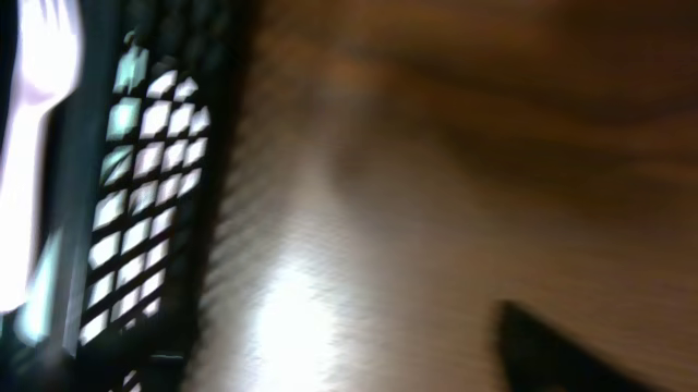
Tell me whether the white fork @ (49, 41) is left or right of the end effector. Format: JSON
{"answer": "left"}
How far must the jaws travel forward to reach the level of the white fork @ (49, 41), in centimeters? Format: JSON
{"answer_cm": 9.6}
